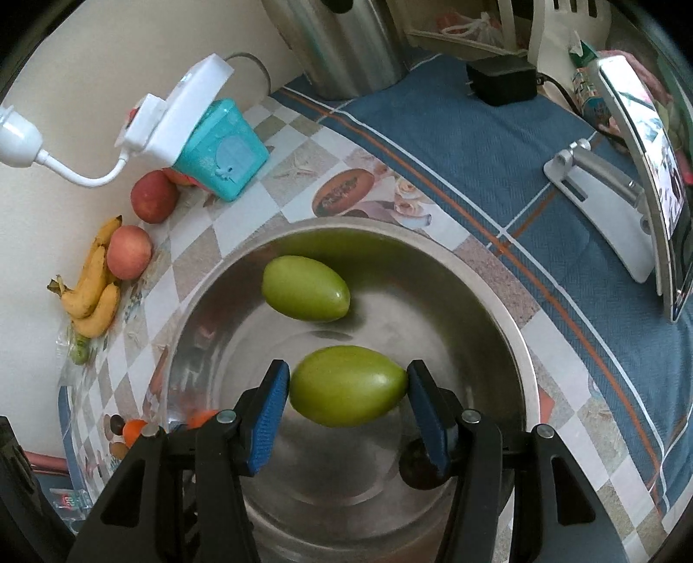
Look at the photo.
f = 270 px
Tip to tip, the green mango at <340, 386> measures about 0.05 m.
